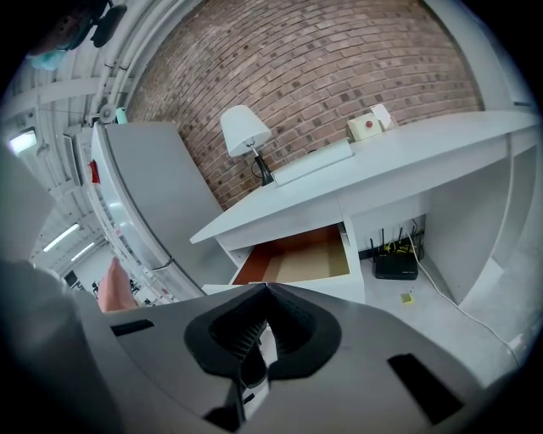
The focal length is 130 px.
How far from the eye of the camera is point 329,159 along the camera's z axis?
202 millimetres

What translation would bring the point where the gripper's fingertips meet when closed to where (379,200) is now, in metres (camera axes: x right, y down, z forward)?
(0.176, -0.083, 0.054)

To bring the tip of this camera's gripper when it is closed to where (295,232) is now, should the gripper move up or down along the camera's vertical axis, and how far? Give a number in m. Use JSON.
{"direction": "up", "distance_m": 0.029}

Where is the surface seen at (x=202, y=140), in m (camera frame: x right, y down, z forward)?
(-0.450, -0.533, 0.713)

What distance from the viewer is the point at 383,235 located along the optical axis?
23.28 inches

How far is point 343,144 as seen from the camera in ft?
0.59

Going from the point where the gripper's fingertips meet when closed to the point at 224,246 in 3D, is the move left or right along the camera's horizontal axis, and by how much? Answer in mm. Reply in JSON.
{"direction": "left", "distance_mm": 116}

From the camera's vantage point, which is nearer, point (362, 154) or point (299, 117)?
point (362, 154)

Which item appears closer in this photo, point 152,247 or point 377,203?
point 377,203

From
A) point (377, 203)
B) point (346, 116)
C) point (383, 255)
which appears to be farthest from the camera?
point (383, 255)

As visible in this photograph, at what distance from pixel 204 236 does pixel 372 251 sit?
2.865 ft

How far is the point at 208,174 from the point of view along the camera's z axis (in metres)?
0.83

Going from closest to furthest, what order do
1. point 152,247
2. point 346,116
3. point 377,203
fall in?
point 377,203 < point 152,247 < point 346,116

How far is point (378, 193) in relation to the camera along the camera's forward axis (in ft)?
0.51

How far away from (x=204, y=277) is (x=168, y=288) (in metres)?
0.37

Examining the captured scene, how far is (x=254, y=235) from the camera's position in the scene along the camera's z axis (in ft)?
0.89

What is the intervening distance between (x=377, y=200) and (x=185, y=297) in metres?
0.91

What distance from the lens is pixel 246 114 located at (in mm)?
407

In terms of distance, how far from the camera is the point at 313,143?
568mm

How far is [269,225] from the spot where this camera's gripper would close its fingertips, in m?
0.15

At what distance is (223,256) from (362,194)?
0.76 metres

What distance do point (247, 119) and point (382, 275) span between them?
97.8 centimetres

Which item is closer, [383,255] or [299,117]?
[299,117]

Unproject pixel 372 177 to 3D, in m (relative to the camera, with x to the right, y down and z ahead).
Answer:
(0.145, -0.060, 0.148)

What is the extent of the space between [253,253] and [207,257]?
1.312 ft

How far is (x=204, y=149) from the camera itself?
741mm

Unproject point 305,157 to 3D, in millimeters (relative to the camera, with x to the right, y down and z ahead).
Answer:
(66, -116, 217)
